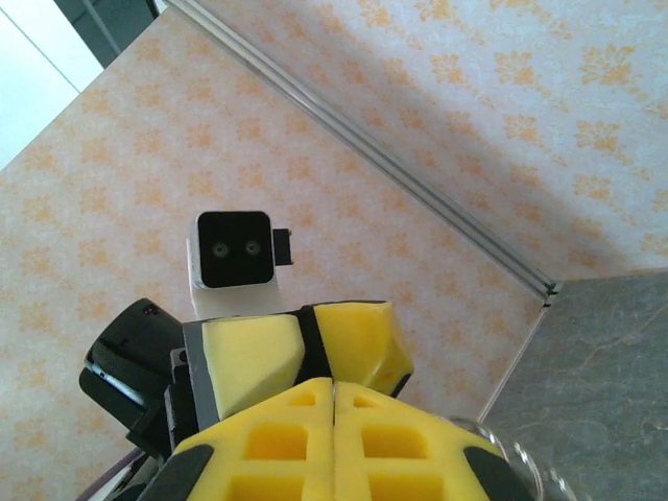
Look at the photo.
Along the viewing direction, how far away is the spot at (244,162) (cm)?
78.0 cm
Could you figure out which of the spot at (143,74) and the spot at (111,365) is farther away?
the spot at (143,74)
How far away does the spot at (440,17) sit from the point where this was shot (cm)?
46.6 cm
